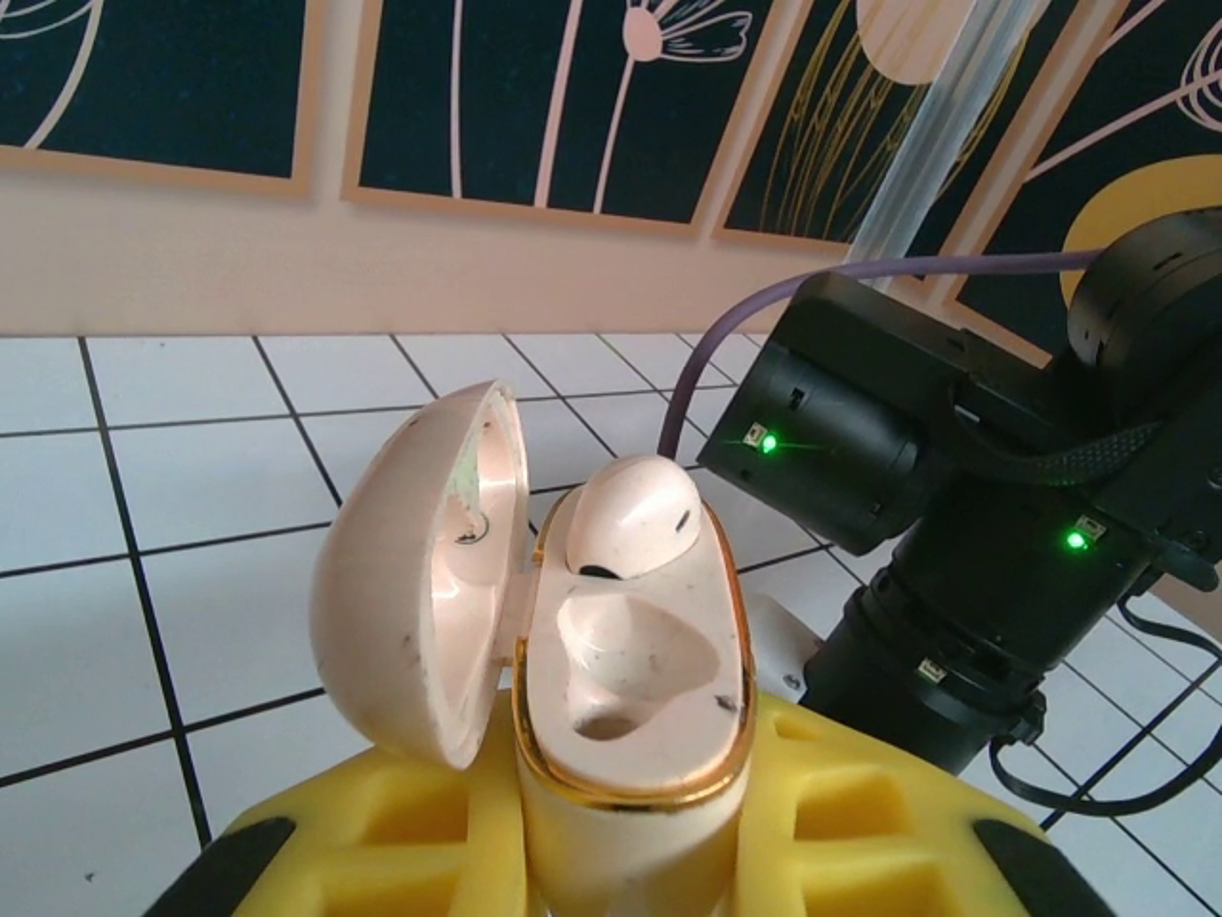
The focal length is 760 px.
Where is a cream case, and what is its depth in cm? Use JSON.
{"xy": [617, 625], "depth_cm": 7.6}
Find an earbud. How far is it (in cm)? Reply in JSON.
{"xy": [638, 516], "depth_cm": 8.4}
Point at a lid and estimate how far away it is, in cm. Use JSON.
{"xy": [426, 543], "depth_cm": 6.3}
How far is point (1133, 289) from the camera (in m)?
0.186
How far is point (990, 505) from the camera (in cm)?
21.1
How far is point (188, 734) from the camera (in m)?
0.284
